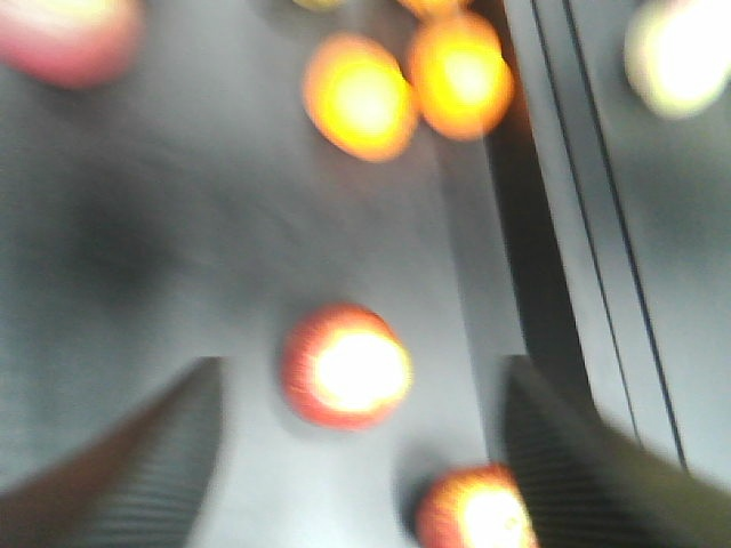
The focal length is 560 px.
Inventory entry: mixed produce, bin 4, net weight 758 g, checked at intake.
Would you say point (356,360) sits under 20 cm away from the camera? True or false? False.
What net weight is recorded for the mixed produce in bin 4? The recorded net weight is 758 g.
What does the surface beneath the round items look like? A smooth grey surface
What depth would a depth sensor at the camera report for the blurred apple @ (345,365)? 32.8 cm.
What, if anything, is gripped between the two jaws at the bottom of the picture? The gripper is not holding anything.
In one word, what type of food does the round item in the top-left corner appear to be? Fruit
